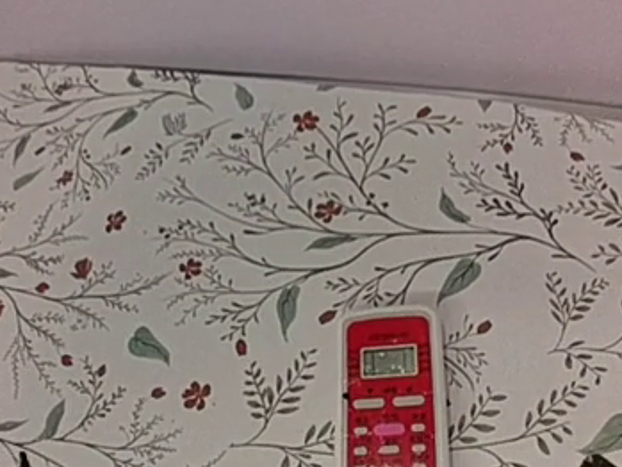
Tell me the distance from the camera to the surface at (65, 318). Approximately 36.6 cm.
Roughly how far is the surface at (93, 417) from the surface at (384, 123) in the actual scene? Approximately 25.6 cm.
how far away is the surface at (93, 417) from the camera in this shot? Approximately 32.5 cm.
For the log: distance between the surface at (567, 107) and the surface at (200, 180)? Approximately 24.7 cm.
